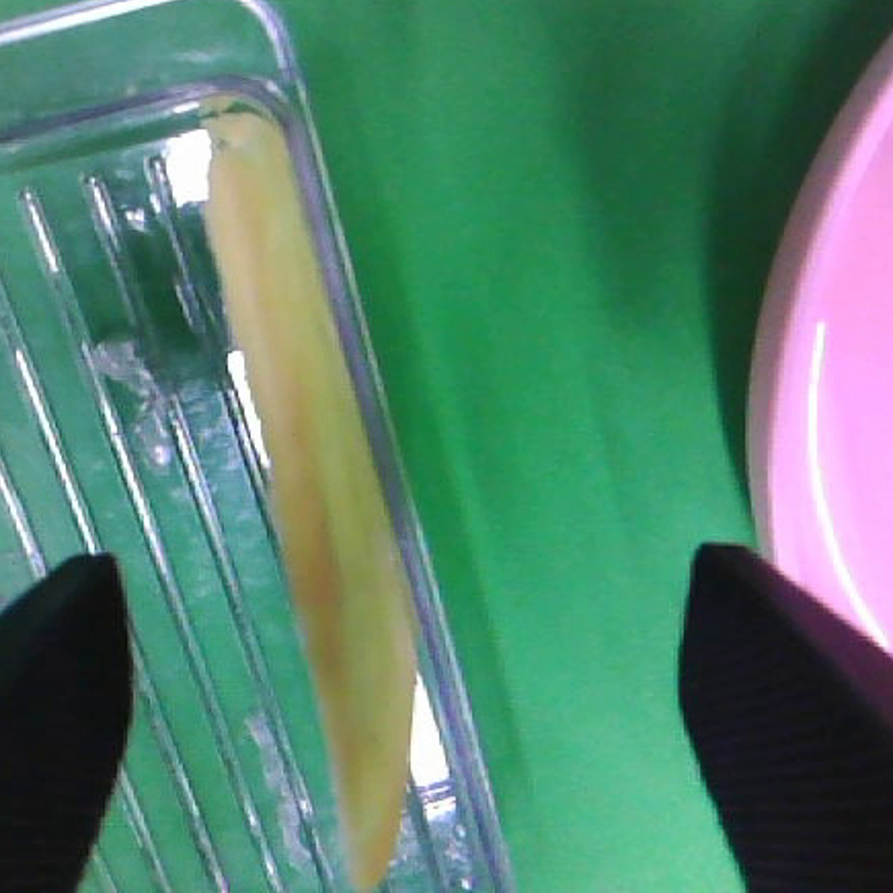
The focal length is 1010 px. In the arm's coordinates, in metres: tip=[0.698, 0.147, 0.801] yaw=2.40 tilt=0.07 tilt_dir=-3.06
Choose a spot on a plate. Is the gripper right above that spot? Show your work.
Plate: at (879, 425)
Where the gripper would land: (379, 416)
Gap right in the picture ≈ 0.092 m
Gap up in the picture ≈ 0.000 m
Picture right, in the arm's axes = (cos(yaw), sin(yaw)) = (cos(2.40), sin(2.40)) = (-0.737, 0.675)
Picture up, in the arm's axes = (-sin(yaw), cos(yaw)) = (-0.675, -0.737)
Move = gap right × picture right + gap up × picture up = 0.092 × (-0.737, 0.675) + 0.000 × (-0.675, -0.737) = (-0.068, 0.062) m
Target = tip + move = (0.698, 0.147) + (-0.068, 0.062) = (0.630, 0.209) m
Distance to move = √((-0.068)² + 0.062²) = 0.092 m
Lined up (within 0.02 m)? 0.092 ≥ 0.02, so no
